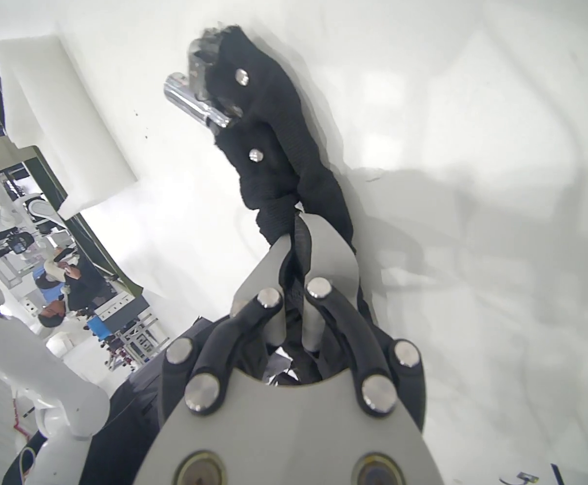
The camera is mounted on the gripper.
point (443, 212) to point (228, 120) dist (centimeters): 11.2
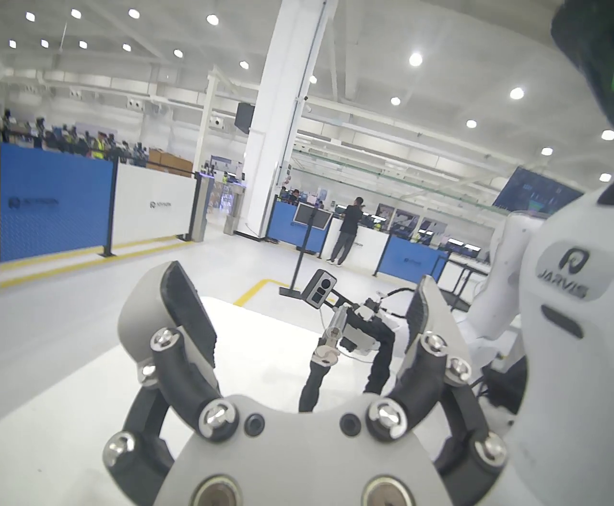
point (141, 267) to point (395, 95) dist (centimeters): 553.6
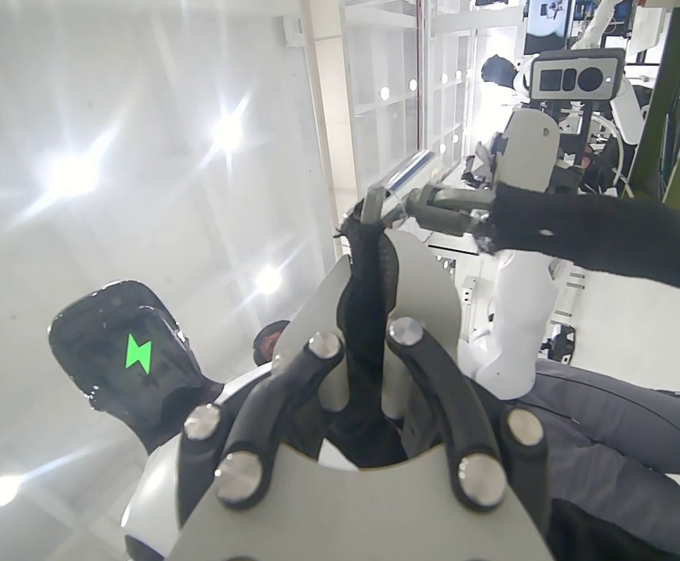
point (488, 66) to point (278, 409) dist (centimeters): 269.0
